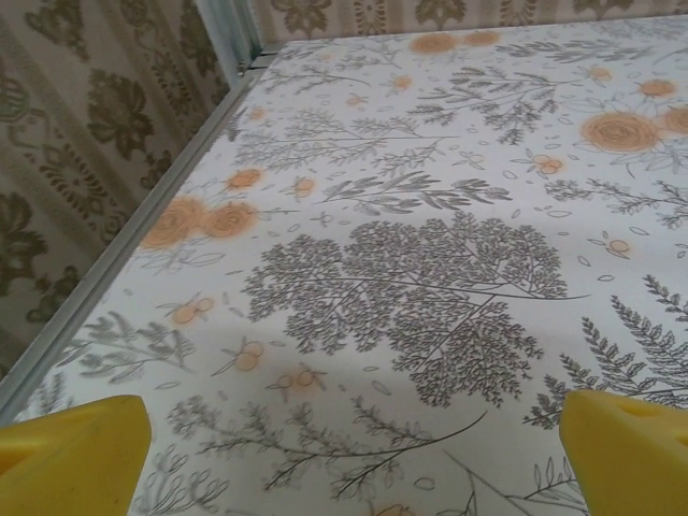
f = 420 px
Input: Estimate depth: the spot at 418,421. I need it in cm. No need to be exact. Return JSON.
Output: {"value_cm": 16}
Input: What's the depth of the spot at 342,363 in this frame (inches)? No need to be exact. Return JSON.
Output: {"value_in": 7}
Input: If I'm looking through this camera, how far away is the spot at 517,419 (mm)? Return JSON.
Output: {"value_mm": 156}
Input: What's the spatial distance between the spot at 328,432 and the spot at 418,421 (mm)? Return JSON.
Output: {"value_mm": 36}
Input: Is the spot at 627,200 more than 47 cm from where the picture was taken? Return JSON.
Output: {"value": false}
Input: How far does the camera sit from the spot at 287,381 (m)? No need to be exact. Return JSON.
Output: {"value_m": 0.18}
